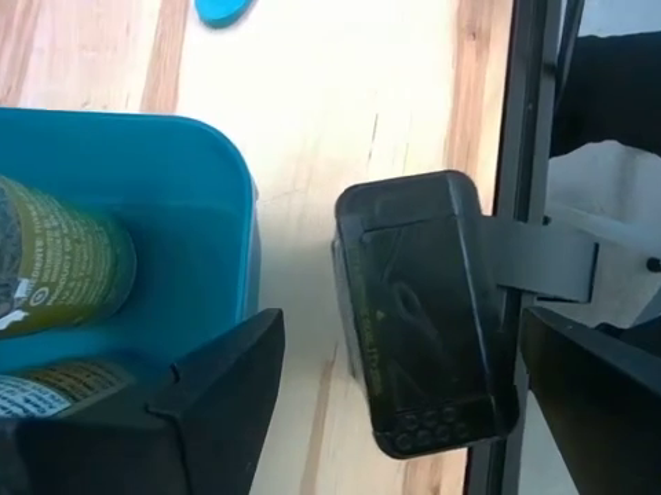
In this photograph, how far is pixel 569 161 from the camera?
974 millimetres

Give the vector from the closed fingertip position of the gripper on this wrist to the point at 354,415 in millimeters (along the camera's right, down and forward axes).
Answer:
(-10, 44, 61)

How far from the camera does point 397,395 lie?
91 mm

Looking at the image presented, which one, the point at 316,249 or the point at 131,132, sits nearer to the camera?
the point at 131,132

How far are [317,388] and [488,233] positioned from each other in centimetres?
8.8

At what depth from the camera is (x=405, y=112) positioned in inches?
7.11

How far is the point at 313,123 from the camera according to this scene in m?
0.179

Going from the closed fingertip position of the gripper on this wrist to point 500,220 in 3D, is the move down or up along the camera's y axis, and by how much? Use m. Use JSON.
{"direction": "up", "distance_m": 0.031}

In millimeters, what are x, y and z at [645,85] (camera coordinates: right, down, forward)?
(356, -184, 474)

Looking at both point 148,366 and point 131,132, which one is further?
point 148,366

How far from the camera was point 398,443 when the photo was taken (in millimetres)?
91

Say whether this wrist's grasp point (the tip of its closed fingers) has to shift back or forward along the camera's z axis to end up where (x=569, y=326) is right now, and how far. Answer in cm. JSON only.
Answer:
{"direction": "back", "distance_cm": 1.9}

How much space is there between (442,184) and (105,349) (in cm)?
13.7

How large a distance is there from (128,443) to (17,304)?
77mm

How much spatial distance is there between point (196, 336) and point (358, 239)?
0.322 feet

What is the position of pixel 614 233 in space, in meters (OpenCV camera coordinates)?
(0.627, -0.032, 0.928)

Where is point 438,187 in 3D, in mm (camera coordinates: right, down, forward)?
(23, -13, 95)

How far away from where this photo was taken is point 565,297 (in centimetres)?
16.8

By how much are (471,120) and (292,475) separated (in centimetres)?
15.6

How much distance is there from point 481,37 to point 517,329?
123 millimetres

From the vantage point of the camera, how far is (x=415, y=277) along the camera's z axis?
0.304 feet

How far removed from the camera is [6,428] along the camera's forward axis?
1.44 inches

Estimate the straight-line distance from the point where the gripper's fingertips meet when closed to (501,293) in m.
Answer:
0.080

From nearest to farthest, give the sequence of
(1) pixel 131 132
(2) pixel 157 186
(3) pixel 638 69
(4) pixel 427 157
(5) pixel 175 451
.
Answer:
(5) pixel 175 451, (1) pixel 131 132, (2) pixel 157 186, (4) pixel 427 157, (3) pixel 638 69

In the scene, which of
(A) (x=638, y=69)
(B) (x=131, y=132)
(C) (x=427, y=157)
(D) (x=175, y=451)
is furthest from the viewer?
(A) (x=638, y=69)

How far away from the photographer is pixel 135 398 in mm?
65

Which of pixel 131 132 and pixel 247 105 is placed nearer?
pixel 131 132
